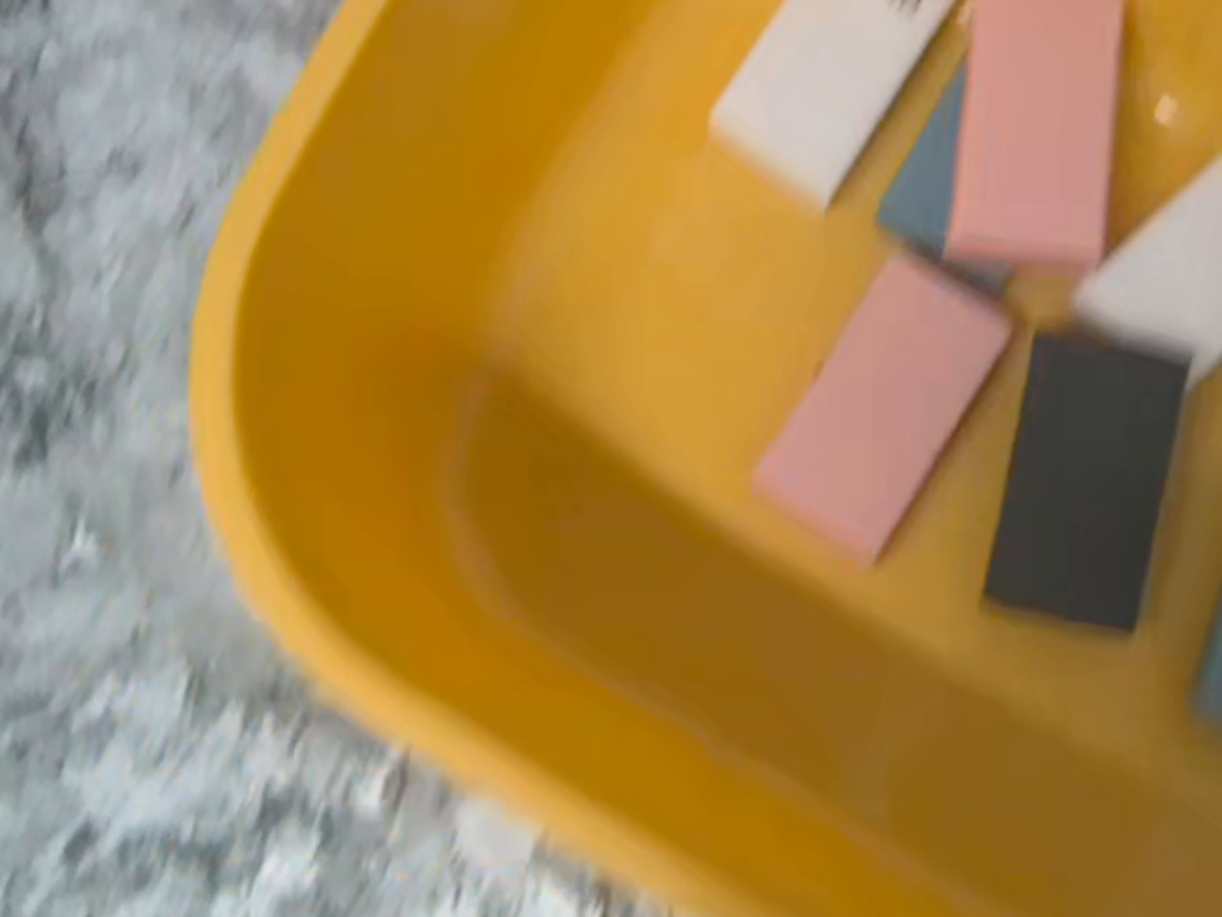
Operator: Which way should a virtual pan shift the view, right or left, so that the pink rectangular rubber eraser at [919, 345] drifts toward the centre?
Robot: right
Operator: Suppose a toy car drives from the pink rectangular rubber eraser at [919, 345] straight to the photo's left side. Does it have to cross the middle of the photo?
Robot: yes
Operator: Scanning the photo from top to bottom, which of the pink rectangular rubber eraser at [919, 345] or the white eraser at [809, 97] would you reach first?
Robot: the white eraser
